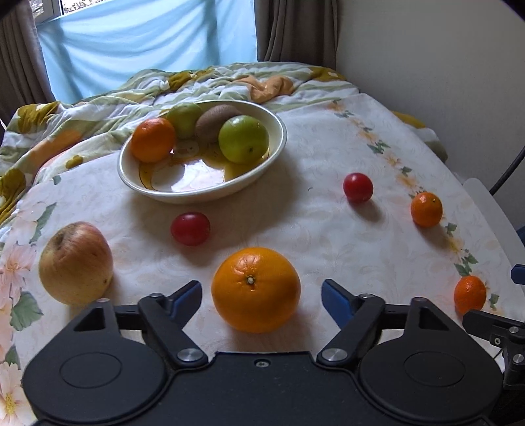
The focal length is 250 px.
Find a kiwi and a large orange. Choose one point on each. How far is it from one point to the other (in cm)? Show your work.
Kiwi: at (213, 121), depth ≈ 25.7 cm
Large orange: at (256, 290), depth ≈ 13.1 cm
Gap across the image ≈ 16.5 cm
Depth gap = 25.7 − 13.1 = 12.6 cm
Distance = √(gap across the image² + depth gap²) = √(16.5² + 12.6²) = 20.8 cm
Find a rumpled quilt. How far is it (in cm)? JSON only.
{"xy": [98, 108], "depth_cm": 66.1}
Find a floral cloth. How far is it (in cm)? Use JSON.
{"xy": [328, 236], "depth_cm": 21.0}
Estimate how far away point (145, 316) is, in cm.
8.0
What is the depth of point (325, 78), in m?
0.883
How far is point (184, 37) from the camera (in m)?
1.013
